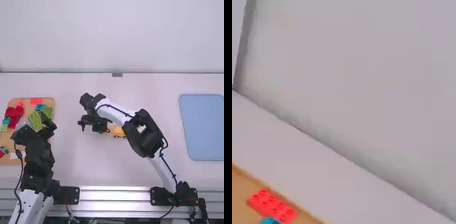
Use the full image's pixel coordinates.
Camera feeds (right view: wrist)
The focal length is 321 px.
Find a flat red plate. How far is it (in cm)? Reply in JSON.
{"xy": [273, 207], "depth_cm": 43.7}
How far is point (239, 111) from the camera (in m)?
0.645
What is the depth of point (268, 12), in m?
0.631
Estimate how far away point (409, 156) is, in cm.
57.6
